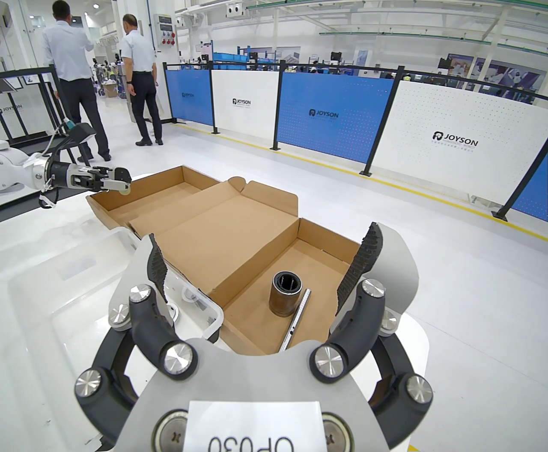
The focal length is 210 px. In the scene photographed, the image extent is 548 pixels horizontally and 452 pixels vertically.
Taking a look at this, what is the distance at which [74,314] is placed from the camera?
14.37 inches

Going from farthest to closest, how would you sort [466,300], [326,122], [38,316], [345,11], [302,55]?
[302,55], [345,11], [326,122], [466,300], [38,316]

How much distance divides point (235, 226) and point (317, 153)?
9.366 ft

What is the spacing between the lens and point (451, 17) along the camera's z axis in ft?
8.662

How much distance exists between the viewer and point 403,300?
80 mm

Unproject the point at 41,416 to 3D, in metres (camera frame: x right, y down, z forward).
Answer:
(-0.282, 0.256, 0.244)

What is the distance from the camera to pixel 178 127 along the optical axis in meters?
4.046

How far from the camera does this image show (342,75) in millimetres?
2302

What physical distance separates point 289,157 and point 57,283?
2.864 metres

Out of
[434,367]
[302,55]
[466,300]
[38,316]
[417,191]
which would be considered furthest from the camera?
[302,55]

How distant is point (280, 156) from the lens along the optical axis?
2.943 meters

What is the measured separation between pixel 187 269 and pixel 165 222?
0.531 feet

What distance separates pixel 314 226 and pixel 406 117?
249.3 cm

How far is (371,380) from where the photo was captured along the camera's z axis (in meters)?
0.301

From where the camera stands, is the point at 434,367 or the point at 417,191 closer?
the point at 434,367

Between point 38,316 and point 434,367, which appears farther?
point 434,367

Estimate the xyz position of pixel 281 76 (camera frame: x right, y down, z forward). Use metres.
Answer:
(0.302, -1.944, 2.709)

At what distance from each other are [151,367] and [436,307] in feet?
4.888

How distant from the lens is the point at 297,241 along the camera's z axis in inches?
20.96

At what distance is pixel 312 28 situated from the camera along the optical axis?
368.5 centimetres

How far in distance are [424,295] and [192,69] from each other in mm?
4394

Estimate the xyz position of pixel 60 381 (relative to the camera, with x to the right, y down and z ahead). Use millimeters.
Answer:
(-281, 228, 281)
